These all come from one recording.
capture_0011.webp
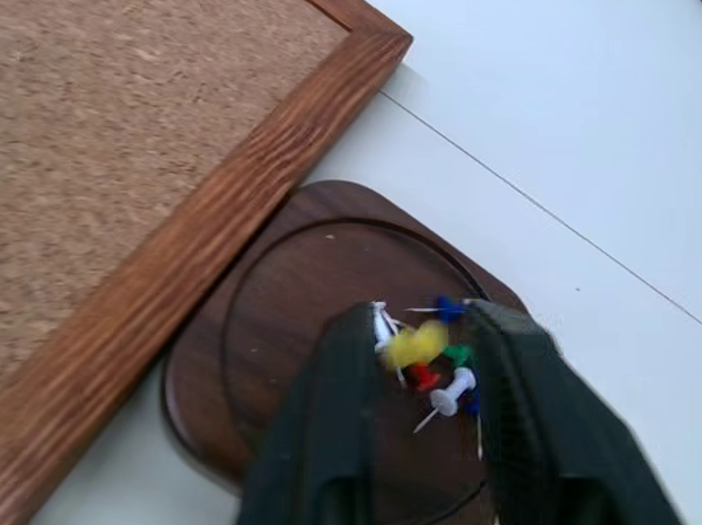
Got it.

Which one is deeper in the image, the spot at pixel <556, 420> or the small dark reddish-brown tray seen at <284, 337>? the small dark reddish-brown tray seen at <284, 337>
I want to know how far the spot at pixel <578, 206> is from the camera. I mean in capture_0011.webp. approx. 22.0 cm
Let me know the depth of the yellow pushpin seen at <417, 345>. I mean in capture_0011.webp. approx. 13.5 cm
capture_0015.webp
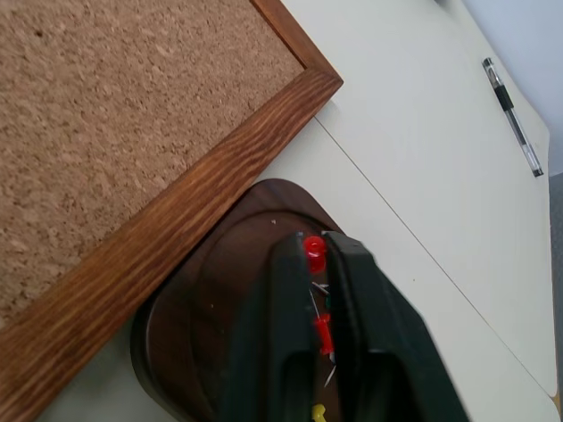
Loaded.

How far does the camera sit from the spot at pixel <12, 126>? approx. 8.8 cm
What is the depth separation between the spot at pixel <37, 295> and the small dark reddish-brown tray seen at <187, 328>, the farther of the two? approx. 2.2 cm
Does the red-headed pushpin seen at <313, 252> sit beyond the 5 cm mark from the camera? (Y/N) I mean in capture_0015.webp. Y
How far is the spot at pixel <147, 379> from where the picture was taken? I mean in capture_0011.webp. approx. 12.2 cm
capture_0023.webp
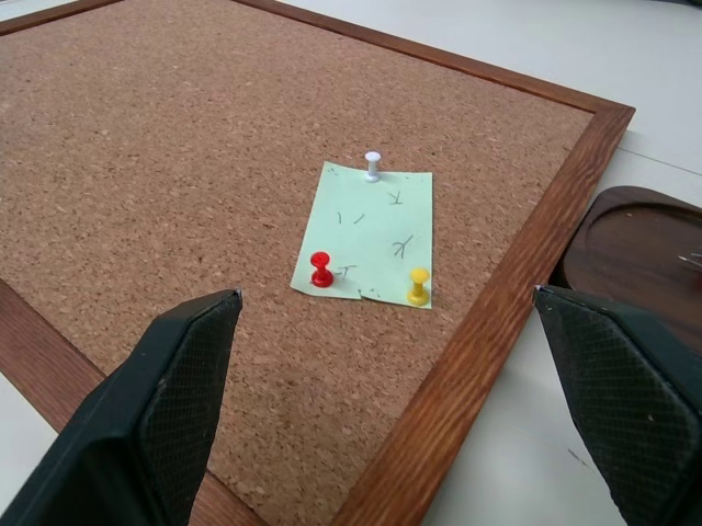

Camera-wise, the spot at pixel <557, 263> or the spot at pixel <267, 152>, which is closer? the spot at pixel <557, 263>
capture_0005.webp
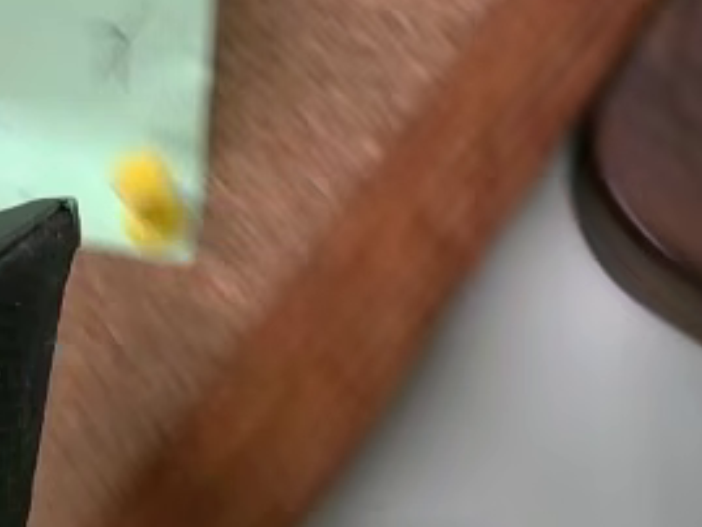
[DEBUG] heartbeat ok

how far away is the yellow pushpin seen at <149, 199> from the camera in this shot approx. 12.3 cm
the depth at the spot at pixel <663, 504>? approx. 13.6 cm
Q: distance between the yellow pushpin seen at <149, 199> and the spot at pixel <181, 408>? approx. 2.5 cm
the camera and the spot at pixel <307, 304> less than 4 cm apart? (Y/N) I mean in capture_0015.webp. N
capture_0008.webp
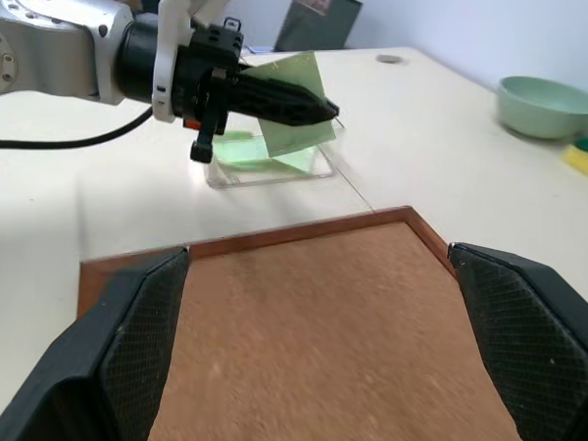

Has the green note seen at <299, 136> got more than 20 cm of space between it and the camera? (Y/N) Y
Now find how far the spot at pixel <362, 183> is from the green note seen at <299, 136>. approx. 15.9 cm
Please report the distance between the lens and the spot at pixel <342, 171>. approx. 45.8 cm
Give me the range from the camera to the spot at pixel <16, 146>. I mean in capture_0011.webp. approx. 12.1 cm
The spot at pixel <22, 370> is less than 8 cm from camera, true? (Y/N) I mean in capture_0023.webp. N
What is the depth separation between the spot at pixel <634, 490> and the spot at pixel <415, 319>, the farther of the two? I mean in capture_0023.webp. approx. 8.1 cm
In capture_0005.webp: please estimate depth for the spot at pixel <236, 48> approx. 13.9 cm
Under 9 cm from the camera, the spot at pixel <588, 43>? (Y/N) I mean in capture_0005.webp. N
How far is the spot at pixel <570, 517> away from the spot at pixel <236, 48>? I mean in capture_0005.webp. approx. 7.5 cm
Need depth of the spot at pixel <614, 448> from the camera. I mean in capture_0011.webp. approx. 6.2 cm
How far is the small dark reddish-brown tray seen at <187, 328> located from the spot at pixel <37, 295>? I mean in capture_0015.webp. approx. 4.0 cm
